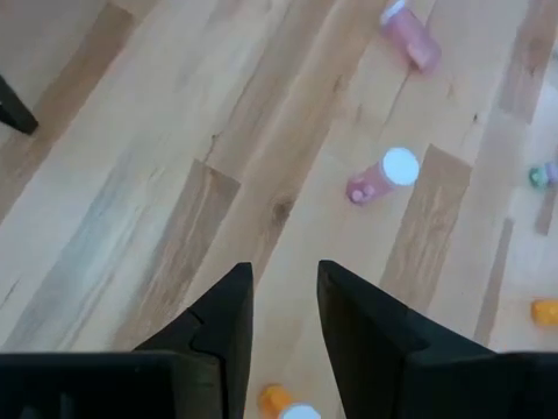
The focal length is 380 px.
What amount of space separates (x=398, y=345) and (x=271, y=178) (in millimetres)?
239

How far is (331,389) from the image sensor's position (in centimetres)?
27.3

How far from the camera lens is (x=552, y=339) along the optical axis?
1.094 feet

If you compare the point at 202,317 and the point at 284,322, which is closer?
the point at 202,317

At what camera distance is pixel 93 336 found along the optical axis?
23.6 centimetres

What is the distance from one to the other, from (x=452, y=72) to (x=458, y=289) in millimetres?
202

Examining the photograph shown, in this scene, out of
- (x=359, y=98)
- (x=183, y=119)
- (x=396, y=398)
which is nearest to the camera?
(x=396, y=398)

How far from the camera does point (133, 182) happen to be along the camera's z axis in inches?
10.44

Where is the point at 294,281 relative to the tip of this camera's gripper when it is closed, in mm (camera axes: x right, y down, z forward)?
(9, 33, 173)

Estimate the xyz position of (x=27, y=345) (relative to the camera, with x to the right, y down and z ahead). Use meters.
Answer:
(-0.160, 0.086, 0.225)

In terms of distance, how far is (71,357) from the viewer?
34 mm

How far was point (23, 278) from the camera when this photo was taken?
232 millimetres

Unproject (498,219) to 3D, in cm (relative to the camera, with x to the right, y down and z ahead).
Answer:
(19.2, 0.9, 34.6)

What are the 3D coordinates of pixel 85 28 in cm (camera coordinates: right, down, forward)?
(-15.0, -14.0, 28.0)

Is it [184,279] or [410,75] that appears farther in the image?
[410,75]

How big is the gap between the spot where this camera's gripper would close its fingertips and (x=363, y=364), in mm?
39

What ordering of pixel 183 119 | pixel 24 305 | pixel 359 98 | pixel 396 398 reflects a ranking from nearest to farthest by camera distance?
1. pixel 396 398
2. pixel 24 305
3. pixel 183 119
4. pixel 359 98

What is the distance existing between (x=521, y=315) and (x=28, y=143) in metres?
0.411

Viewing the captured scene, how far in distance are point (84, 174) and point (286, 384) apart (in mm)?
207

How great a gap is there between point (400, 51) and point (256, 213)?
21.0 centimetres

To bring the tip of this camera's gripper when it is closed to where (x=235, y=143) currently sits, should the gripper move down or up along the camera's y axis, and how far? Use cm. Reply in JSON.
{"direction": "up", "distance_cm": 7.1}

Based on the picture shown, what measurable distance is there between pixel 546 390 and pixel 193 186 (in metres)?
0.258

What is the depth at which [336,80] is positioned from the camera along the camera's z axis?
332 mm

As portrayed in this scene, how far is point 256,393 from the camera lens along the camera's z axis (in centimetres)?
25.8

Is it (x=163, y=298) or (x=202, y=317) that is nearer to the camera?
(x=202, y=317)

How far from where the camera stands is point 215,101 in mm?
297

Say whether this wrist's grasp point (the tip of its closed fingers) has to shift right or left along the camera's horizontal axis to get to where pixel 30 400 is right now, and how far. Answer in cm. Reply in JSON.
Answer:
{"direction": "left", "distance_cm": 2.6}
